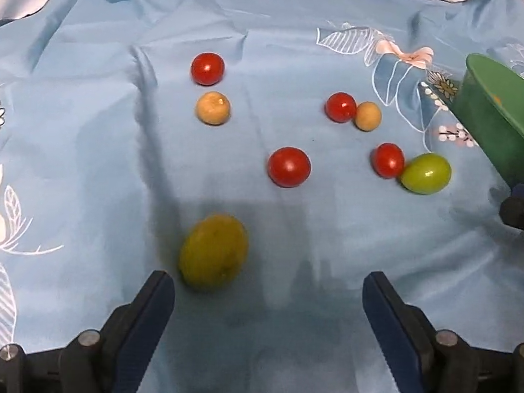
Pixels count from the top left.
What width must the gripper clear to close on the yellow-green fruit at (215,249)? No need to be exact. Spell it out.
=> Three centimetres.
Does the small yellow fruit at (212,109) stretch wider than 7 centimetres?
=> Nope.
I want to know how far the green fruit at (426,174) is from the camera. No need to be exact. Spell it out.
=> Twenty-two centimetres.
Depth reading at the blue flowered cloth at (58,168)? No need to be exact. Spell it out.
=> Nineteen centimetres.
